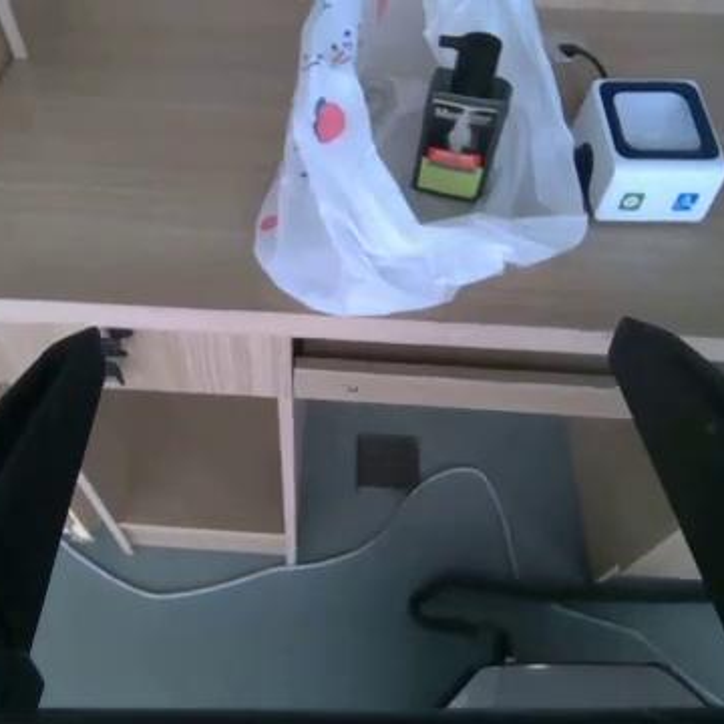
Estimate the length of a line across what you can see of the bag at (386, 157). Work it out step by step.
Actual span ≈ 23.8 cm
Opposite edges: (284, 157), (572, 157)
Apparent span = 572 - 284 = 288 px
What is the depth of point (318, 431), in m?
1.274
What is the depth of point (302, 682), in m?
1.036
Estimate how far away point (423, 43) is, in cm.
64.2
